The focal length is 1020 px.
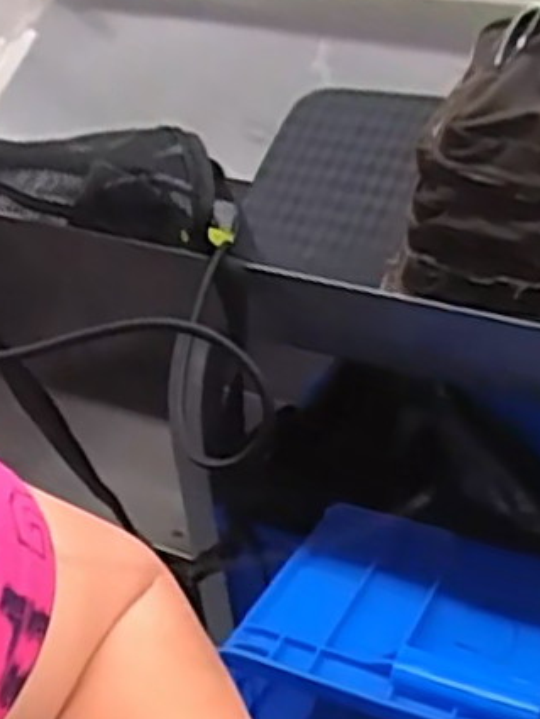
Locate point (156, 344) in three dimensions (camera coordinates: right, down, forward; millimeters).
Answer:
(-136, -17, 1244)

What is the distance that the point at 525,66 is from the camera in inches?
24.76

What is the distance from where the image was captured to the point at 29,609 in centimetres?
30.2

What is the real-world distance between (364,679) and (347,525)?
0.17 metres

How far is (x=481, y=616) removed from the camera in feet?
2.38

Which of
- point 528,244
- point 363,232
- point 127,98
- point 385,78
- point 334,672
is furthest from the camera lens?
point 127,98

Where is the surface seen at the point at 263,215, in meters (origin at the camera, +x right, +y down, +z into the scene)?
(-0.005, -0.114, 0.834)

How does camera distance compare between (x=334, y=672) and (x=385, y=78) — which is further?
(x=385, y=78)

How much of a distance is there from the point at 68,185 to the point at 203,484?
1.004 ft

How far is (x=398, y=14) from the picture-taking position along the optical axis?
980mm

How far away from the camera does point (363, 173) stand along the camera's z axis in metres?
0.84

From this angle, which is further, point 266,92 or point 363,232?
point 266,92

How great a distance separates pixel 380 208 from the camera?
80.9 cm

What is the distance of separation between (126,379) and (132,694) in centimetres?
100.4

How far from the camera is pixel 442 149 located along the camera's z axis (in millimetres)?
589

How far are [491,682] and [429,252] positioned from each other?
0.921ft

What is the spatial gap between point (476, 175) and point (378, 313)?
0.363 feet

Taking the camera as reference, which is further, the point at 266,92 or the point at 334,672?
the point at 266,92

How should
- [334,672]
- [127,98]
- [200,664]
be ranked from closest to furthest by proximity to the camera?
[200,664] → [334,672] → [127,98]

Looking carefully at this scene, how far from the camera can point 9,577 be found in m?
0.29

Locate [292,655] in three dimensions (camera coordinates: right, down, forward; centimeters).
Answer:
(1.5, 20.4, 68.6)

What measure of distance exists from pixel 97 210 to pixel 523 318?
0.30m

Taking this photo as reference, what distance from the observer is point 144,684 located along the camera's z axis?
330 millimetres
